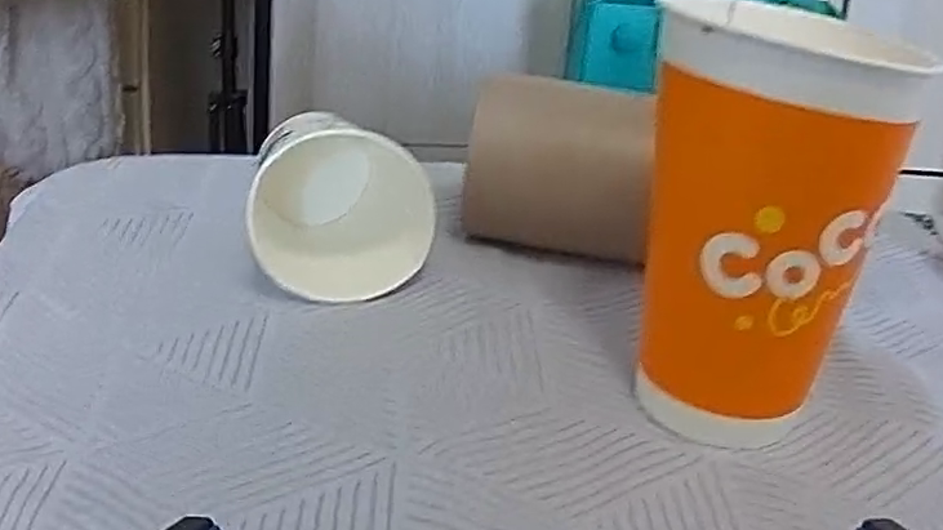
[request] Which has the larger distance to the camera, the orange cup located at (784, 114) or the white cup located at (339, 213)? Tell me briefly.
[reply] The white cup, I'd say.
[request] How wide is the white cup located at (339, 213), for grasping purposes? Tell me briefly.
[reply] About 2.9 inches across.
